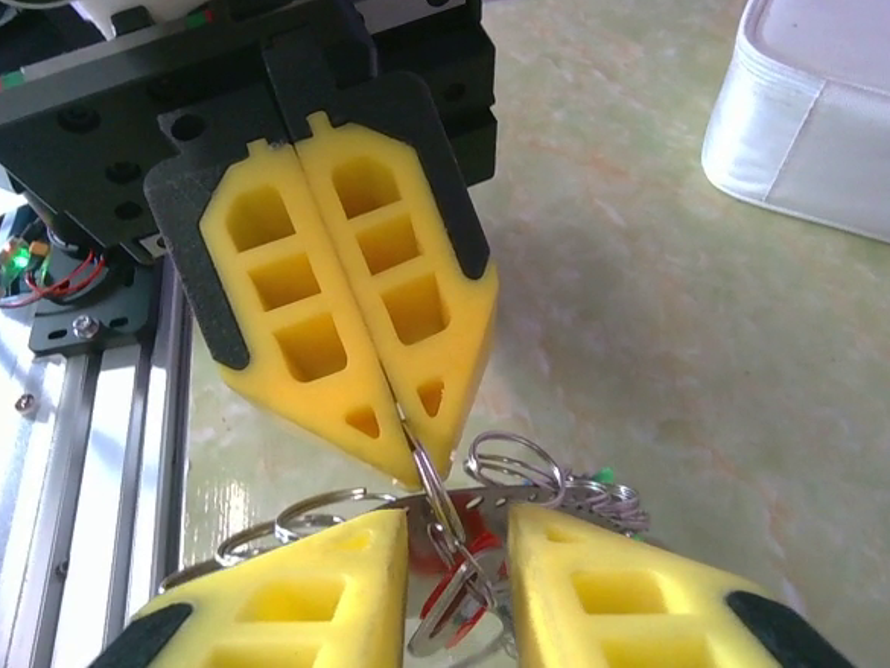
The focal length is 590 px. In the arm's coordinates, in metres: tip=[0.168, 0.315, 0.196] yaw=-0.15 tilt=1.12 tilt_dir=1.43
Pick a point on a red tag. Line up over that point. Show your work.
Red tag: at (466, 607)
Going straight down, the gripper lands at: (461, 570)
Error right in the picture ≈ 0.000 m
Error up in the picture ≈ -0.003 m
Picture right, in the arm's axes = (cos(yaw), sin(yaw)) = (cos(-0.15), sin(-0.15)) = (0.989, -0.149)
Picture up, in the arm's axes = (-sin(yaw), cos(yaw)) = (0.149, 0.989)
Move = error right · picture right + error up · picture up = 0.000 · (0.989, -0.149) + (-0.003) · (0.149, 0.989) = (0.000, -0.003) m
New position = tip + move = (0.168, 0.315) + (0.000, -0.003) = (0.168, 0.312) m
Distance to move = √(0.000² + (-0.003)²) = 0.003 m
Lined up to begin with (within 0.02 m)? 0.003 < 0.02, so yes
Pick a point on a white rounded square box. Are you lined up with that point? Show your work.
White rounded square box: at (846, 105)
Going straight down, the gripper lands at: (461, 570)
Error right in the picture ≈ 0.211 m
Error up in the picture ≈ 0.246 m
Picture right, in the arm's axes = (cos(yaw), sin(yaw)) = (cos(-0.15), sin(-0.15)) = (0.989, -0.149)
Picture up, in the arm's axes = (-sin(yaw), cos(yaw)) = (0.149, 0.989)
Move = error right · picture right + error up · picture up = 0.211 · (0.989, -0.149) + 0.246 · (0.149, 0.989) = (0.245, 0.212) m
New position = tip + move = (0.168, 0.315) + (0.245, 0.212) = (0.413, 0.527) m
Distance to move = √(0.245² + 0.212²) = 0.324 m
Lined up (within 0.02 m)? 0.324 ≥ 0.02, so no
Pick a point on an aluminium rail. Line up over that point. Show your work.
Aluminium rail: at (93, 440)
Going straight down, the gripper lands at: (461, 570)
Error right in the picture ≈ -0.195 m
Error up in the picture ≈ 0.113 m
Picture right, in the arm's axes = (cos(yaw), sin(yaw)) = (cos(-0.15), sin(-0.15)) = (0.989, -0.149)
Picture up, in the arm's axes = (-sin(yaw), cos(yaw)) = (0.149, 0.989)
Move = error right · picture right + error up · picture up = -0.195 · (0.989, -0.149) + 0.113 · (0.149, 0.989) = (-0.176, 0.141) m
New position = tip + move = (0.168, 0.315) + (-0.176, 0.141) = (-0.008, 0.456) m
Distance to move = √((-0.176)² + 0.141²) = 0.226 m
Lined up to begin with (within 0.02 m)? 0.226 ≥ 0.02, so no
